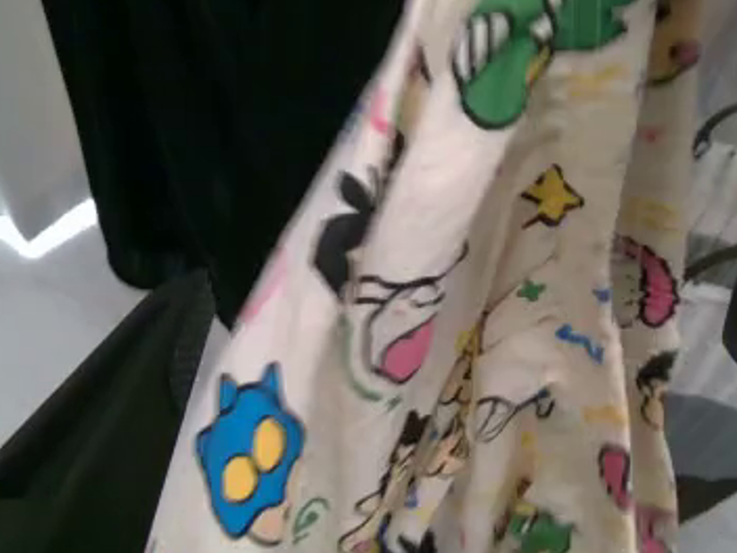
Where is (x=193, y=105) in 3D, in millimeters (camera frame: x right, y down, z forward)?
(-117, -114, 471)

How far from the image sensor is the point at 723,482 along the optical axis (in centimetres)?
81.6

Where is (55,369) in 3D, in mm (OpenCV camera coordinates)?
(-469, 142, 1046)

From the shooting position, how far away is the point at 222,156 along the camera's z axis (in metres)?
0.483

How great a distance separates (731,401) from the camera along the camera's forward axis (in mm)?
697

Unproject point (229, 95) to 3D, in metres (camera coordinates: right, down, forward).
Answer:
(-0.087, -0.114, 0.441)

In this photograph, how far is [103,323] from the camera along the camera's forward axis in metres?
1.100

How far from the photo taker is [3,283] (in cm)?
113.4

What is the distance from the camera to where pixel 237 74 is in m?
0.424

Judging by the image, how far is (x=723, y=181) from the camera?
87.1 cm

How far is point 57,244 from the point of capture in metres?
1.187

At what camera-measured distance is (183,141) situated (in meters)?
0.494
